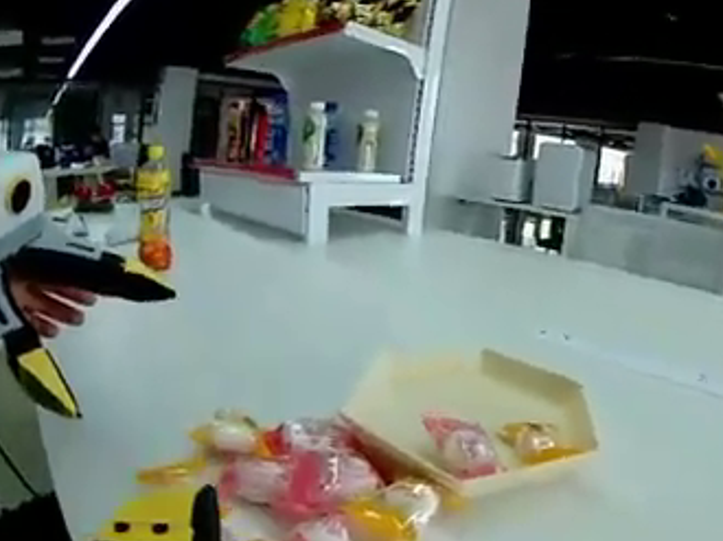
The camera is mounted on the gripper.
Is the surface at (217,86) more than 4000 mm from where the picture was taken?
Yes.

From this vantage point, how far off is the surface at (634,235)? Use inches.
41.2 in.

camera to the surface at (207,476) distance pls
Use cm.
29.1 cm.

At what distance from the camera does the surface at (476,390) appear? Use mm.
426 mm.

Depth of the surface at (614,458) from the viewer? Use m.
0.313 m.

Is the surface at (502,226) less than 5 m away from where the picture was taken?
Yes.

